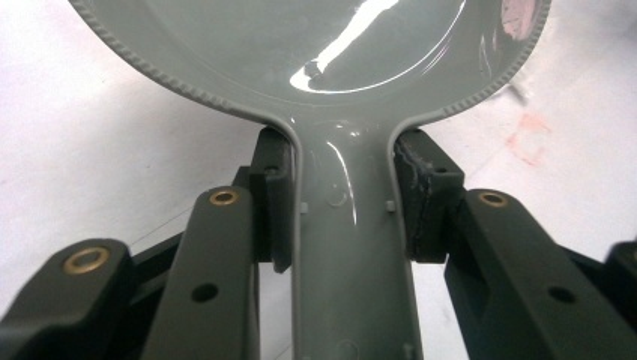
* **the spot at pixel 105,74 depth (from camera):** 20.7 centimeters
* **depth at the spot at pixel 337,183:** 9.7 centimeters
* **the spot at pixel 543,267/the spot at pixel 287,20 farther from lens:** The spot at pixel 287,20
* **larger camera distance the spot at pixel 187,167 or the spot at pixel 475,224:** The spot at pixel 187,167
